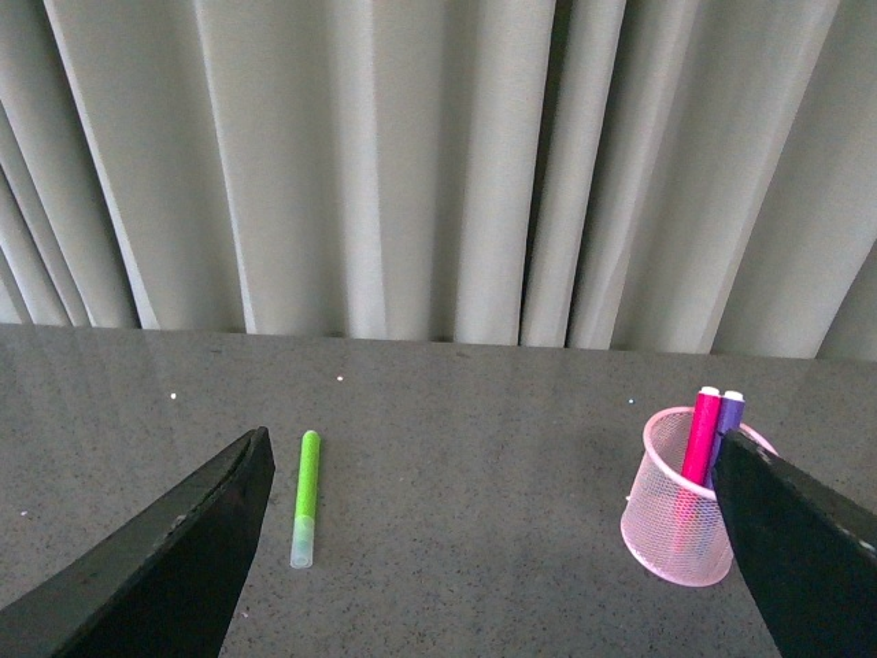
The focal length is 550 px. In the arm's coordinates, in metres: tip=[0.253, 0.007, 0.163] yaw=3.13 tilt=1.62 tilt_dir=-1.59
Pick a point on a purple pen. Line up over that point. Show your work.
Purple pen: pixel (732, 400)
Going straight down, the gripper lands: below the picture
Gap right in the picture: about 0.192 m
Gap up in the picture: about 0.221 m
Picture right, in the arm's axes = (cos(yaw), sin(yaw)) = (cos(3.13), sin(3.13)) = (-1.000, 0.012)
Picture up, in the arm's axes = (-sin(yaw), cos(yaw)) = (-0.012, -1.000)
Move = gap right * picture right + gap up * picture up = 0.192 * (-1.000, 0.012) + 0.221 * (-0.012, -1.000) = (-0.195, -0.219) m
New position = tip + move = (0.253, 0.007) + (-0.195, -0.219) = (0.058, -0.212) m
Length of the move = sqrt((-0.195)^2 + (-0.219)^2) = 0.293 m
Lined up to begin with (within 0.02 m)? 0.293 >= 0.02, so no
